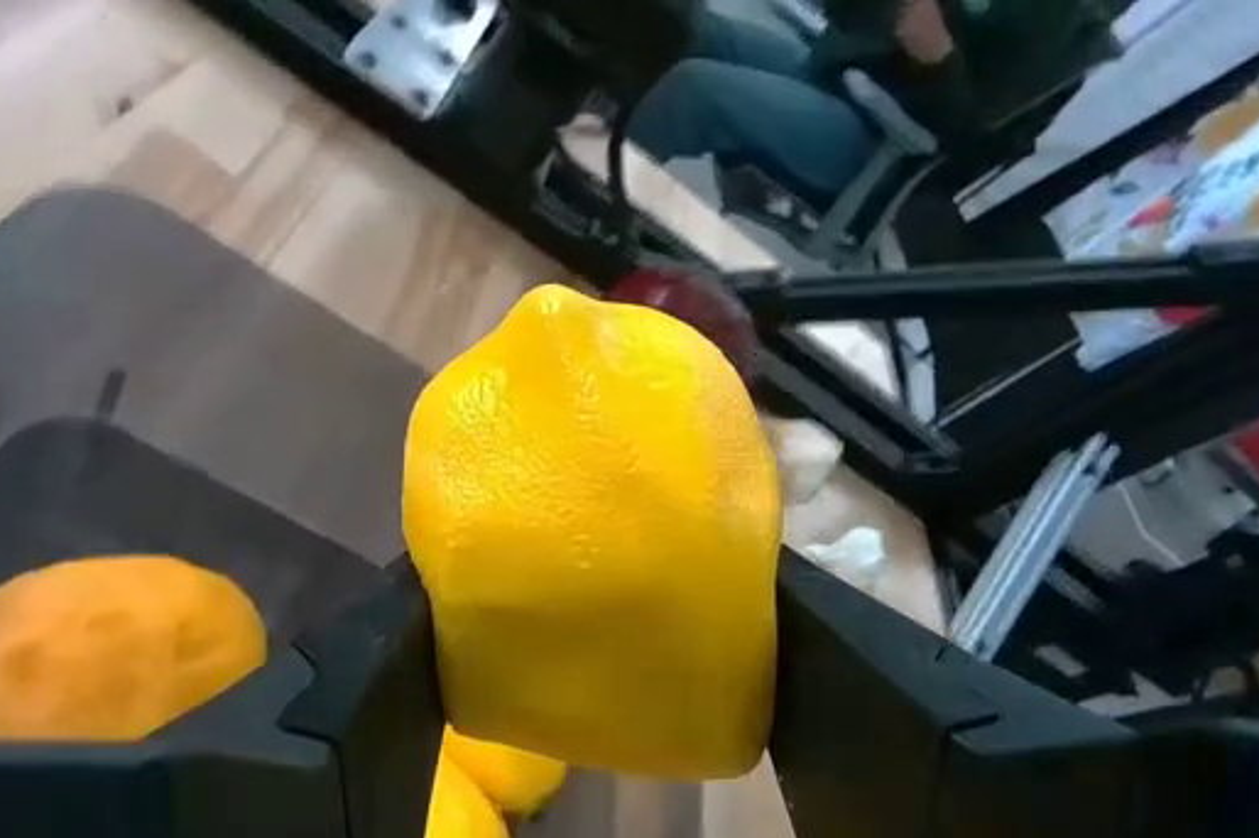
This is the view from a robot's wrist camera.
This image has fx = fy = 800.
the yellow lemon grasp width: 4 cm.
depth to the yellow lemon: 8 cm.
